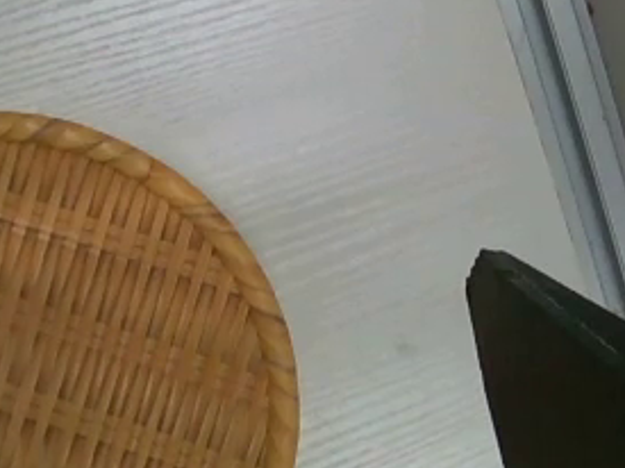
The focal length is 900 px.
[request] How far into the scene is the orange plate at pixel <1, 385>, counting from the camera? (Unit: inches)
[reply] 10.5 inches
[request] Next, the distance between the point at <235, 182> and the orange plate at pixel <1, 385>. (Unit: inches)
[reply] 3.7 inches
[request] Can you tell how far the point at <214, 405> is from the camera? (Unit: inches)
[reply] 10.7 inches
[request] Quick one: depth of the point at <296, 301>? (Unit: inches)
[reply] 11.4 inches
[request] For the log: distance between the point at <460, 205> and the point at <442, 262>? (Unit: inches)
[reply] 0.8 inches
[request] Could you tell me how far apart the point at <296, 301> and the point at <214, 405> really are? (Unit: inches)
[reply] 1.7 inches
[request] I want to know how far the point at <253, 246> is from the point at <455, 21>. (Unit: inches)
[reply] 3.9 inches
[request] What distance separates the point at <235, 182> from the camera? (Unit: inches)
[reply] 11.1 inches
